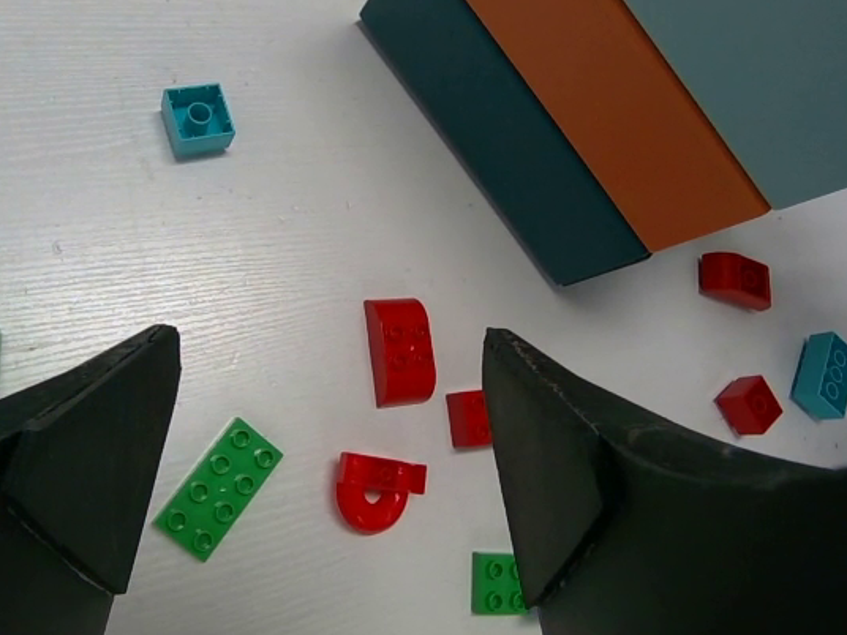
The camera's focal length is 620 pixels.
Jaw opening for the green lego at x=229, y=474? No need to be exact. Tell me briefly.

The span of the green lego at x=229, y=474 from edge to edge is 3 cm.

What is the maximum extent of the green lego at x=229, y=474? No need to be exact. Tell me briefly.

Physically, the green lego at x=229, y=474 is about 6 cm in length.

